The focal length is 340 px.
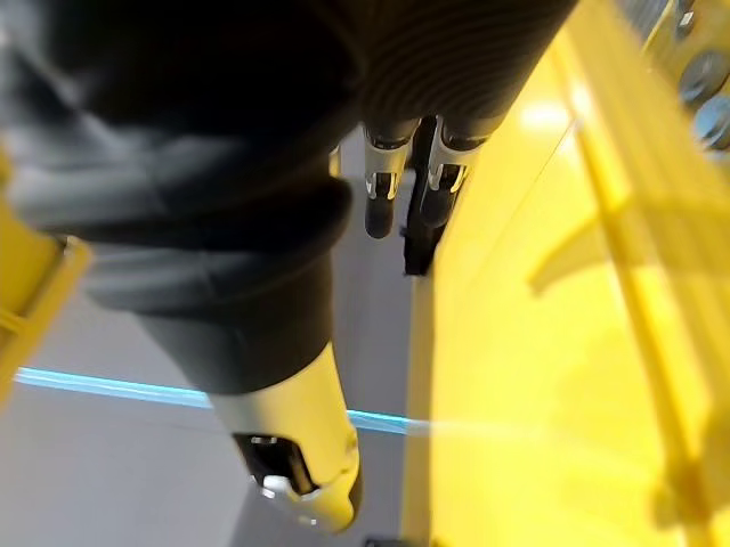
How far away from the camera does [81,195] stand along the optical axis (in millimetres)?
48

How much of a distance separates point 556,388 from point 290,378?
15.9 cm

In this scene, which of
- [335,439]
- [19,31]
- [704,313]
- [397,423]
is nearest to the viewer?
[19,31]

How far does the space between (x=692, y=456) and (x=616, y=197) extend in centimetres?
11.4

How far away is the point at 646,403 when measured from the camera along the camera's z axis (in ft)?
0.430

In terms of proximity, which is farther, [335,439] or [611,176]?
[611,176]

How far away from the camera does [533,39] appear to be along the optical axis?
67mm

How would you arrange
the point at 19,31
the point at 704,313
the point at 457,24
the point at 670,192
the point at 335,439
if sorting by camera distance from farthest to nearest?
the point at 670,192
the point at 704,313
the point at 335,439
the point at 457,24
the point at 19,31

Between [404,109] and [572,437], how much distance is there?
0.542 ft

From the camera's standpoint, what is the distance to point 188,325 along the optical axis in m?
0.063

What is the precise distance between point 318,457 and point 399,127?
0.377 feet

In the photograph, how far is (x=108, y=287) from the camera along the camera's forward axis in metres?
0.055

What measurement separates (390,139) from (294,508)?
13.8 centimetres

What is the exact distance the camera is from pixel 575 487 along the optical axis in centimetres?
15.5

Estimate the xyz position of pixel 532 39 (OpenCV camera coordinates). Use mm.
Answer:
(34, -48, 67)

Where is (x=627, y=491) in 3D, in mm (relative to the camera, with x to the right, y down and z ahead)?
(102, 77, 130)

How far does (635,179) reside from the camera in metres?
0.171

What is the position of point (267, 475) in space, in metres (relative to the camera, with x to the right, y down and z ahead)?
(-0.026, 0.055, 0.102)

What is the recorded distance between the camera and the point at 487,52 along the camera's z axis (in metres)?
0.070

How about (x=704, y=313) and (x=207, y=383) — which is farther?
(x=704, y=313)

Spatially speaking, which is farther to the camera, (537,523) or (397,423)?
(397,423)

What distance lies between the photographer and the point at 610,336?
6.00 inches
